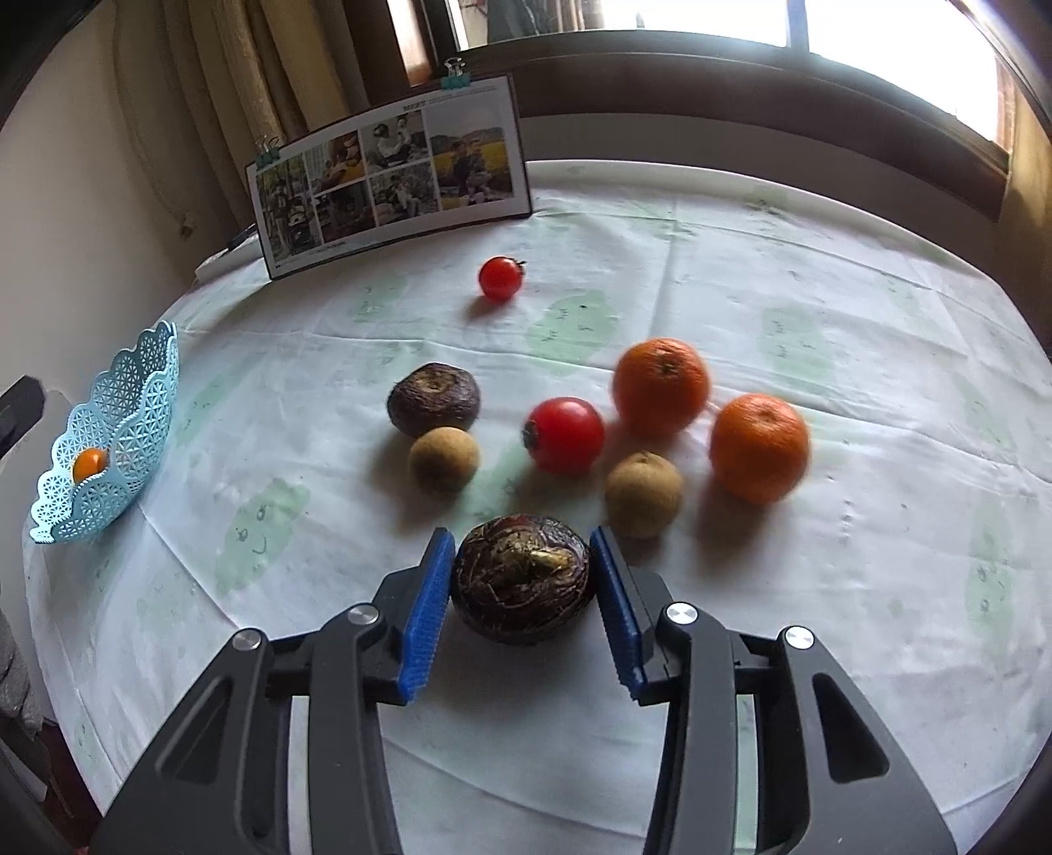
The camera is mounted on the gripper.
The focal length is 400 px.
Suppose someone insists the small tomato near x=501, y=277 is not farther from the camera than the dark brown wrinkled fruit near x=519, y=579. Are they right or wrong? -> wrong
Suppose the image is rotated 180 degrees. Which of the dark brown wrinkled fruit near x=519, y=579 or the red tomato near x=565, y=435 would end up nearer the top edge? -> the dark brown wrinkled fruit
Which statement about distance from the camera is true: the red tomato near x=565, y=435 is nearer or the small tomato near x=501, y=277 is nearer? -> the red tomato is nearer
